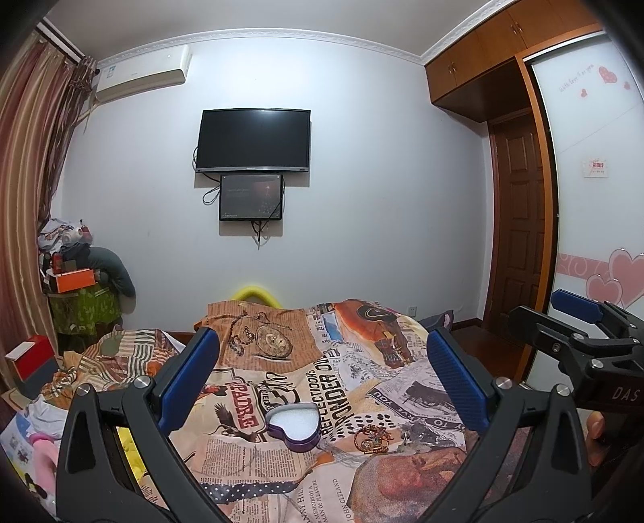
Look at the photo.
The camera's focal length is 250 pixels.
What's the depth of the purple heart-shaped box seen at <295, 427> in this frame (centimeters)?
Approximately 34.8 cm.
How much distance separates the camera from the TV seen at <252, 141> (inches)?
Approximately 54.5 in.
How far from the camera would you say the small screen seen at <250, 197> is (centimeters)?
Approximately 143.4 cm.
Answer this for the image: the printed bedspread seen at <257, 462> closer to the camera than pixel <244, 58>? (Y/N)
Y.
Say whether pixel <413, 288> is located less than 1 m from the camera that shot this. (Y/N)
N.
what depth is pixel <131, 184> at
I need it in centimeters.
Approximately 128.8 cm.
